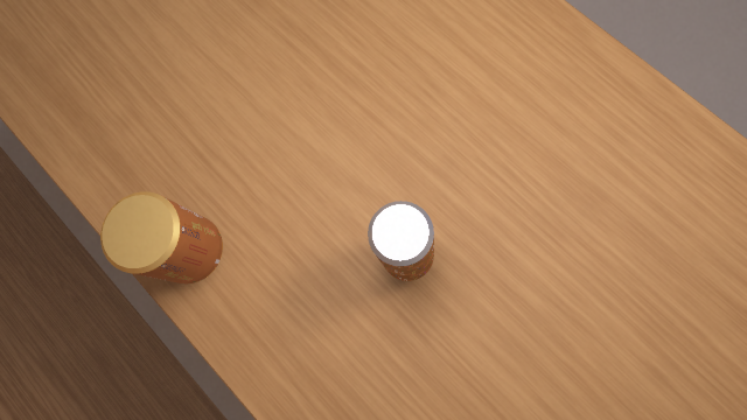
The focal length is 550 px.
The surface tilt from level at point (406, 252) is 1 deg.
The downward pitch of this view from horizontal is 76 deg.
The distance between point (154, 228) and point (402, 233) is 22.1 centimetres.
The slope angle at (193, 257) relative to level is 90 deg.
